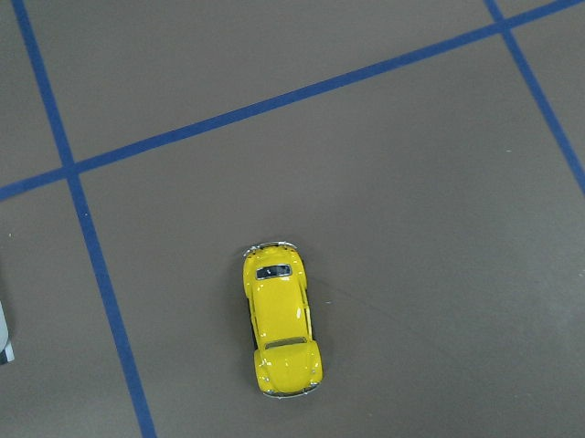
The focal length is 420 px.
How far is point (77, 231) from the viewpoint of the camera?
33.5 cm

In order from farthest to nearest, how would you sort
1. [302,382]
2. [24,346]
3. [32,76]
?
[32,76]
[24,346]
[302,382]

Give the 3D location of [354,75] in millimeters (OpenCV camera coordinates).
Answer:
(52, -122, 360)

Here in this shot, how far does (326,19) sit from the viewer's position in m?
0.369

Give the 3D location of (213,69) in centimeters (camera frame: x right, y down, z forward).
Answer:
(-6.8, -12.6, 36.0)

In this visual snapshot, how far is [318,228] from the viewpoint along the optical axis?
338 millimetres

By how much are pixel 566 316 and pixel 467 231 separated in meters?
0.100

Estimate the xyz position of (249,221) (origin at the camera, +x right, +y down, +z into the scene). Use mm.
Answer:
(-34, 3, 339)

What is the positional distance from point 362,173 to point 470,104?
11.2 cm

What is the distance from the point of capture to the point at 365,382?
0.319 metres

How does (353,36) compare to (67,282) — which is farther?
(353,36)

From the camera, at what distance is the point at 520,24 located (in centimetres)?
37.0

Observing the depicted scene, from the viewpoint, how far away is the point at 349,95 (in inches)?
14.06

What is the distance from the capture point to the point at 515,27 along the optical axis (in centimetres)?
37.0

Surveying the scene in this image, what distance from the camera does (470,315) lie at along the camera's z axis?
329 millimetres

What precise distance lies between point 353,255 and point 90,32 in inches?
11.63

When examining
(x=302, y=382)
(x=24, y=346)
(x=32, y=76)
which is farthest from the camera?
(x=32, y=76)

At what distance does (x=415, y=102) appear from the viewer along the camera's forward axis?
35.7 centimetres

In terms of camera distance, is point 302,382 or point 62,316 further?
point 62,316

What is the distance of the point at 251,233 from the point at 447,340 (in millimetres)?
173

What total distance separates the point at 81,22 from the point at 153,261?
22.1 centimetres

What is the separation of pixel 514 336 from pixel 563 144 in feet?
0.542

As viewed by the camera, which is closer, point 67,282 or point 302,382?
point 302,382
